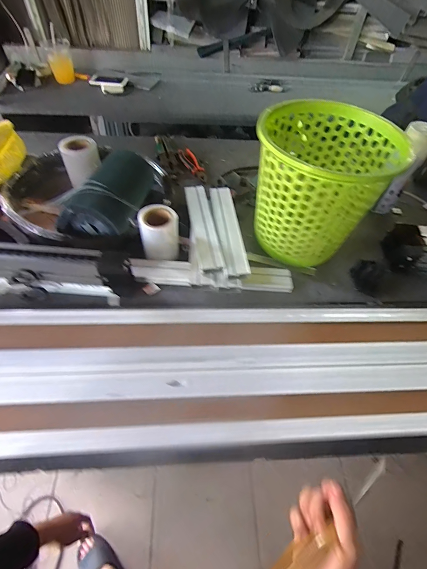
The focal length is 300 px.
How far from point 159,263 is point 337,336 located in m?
0.362

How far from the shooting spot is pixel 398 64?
1531 millimetres

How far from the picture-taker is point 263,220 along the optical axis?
0.587 metres

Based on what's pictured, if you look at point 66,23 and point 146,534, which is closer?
point 146,534

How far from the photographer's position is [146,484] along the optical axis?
1.221 m

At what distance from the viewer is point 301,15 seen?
1.379 meters

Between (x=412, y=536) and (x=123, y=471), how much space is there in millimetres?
1184

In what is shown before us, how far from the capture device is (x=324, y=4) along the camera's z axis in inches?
53.19

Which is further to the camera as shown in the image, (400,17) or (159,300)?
(400,17)

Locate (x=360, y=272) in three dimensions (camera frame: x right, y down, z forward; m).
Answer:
(0.302, -0.024, 0.617)

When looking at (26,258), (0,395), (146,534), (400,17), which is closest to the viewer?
(0,395)

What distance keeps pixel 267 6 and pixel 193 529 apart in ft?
7.321

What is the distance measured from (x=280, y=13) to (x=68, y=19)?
101.7cm

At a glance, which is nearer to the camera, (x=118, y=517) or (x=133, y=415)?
(x=133, y=415)

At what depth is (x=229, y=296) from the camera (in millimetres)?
570

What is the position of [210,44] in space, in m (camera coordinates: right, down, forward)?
(-0.015, -1.170, 1.460)

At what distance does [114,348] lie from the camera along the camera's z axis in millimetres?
482

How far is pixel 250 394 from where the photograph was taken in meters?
0.463

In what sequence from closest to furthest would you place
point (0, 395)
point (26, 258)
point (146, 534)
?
point (0, 395)
point (26, 258)
point (146, 534)

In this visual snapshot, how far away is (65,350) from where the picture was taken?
0.469m

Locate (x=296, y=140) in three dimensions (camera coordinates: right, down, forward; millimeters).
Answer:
(171, -298, 619)

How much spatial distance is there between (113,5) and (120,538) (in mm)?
2274

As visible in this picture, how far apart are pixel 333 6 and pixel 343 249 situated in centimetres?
139.5
